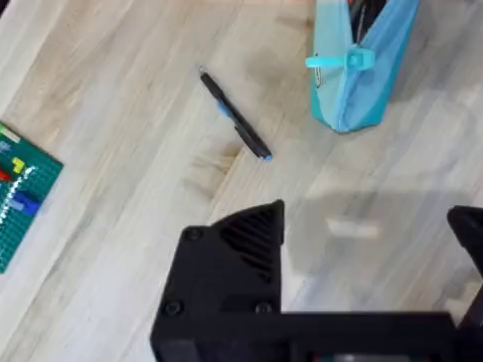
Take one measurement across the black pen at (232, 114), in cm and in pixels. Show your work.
Real size ~ 13.3 cm
Edge pixels: (200, 73), (267, 159)
Apparent size = sqrt((267 - 200)**2 + (159 - 73)**2) = 109 px
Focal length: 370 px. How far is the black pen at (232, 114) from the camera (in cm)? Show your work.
Distance from the camera = focal length * real size / apparent size = 370 * 13.3 / 109 = 45.1 cm
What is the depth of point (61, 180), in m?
0.469
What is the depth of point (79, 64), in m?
0.480
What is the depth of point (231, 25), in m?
0.442
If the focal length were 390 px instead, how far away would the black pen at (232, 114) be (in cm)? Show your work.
Distance from the camera = focal length * real size / apparent size = 390 * 13.3 / 109 = 47.6 cm
